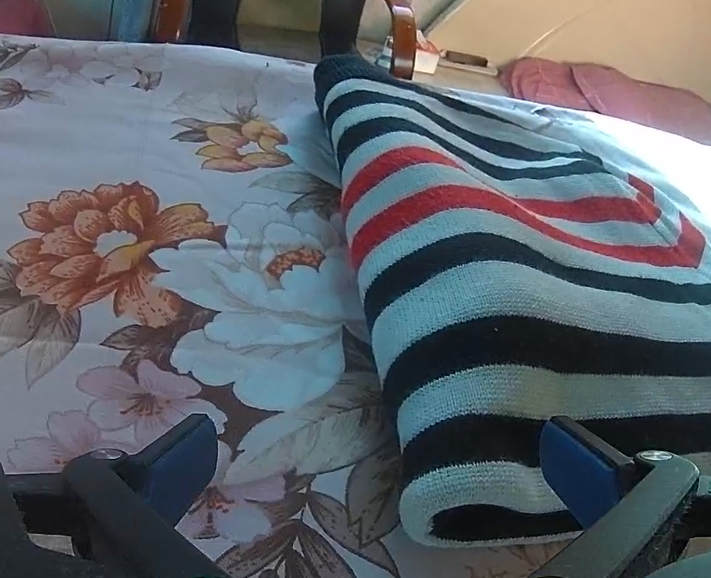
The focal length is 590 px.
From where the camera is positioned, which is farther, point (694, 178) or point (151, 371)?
point (694, 178)

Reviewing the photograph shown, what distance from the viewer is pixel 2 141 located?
0.987ft

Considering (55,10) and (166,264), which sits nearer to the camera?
(166,264)

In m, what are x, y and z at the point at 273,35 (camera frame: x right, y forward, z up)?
(-0.212, 1.387, 0.640)

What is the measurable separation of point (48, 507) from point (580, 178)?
33.9 cm

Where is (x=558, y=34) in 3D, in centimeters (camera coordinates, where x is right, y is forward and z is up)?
(64.3, 167.9, 81.3)

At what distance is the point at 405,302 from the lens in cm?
22.4

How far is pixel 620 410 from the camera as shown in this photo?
0.201m

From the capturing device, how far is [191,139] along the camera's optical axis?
1.136 feet

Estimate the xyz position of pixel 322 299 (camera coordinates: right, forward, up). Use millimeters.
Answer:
(-15, 276, -5)

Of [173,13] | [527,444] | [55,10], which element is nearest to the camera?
[527,444]

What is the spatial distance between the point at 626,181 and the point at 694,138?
5.271ft

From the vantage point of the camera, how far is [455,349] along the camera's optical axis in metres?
0.201

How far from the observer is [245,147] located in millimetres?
354

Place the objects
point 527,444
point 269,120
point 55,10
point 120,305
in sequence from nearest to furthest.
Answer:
point 527,444, point 120,305, point 269,120, point 55,10

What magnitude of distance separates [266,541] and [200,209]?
180mm

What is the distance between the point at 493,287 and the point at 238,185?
0.170 m

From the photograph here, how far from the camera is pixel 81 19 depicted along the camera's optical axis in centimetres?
142.9

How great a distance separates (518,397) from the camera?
190mm

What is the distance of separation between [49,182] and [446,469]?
0.824 feet

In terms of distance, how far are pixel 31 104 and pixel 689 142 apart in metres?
0.653

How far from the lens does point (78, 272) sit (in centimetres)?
24.9

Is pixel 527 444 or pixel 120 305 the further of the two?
pixel 120 305
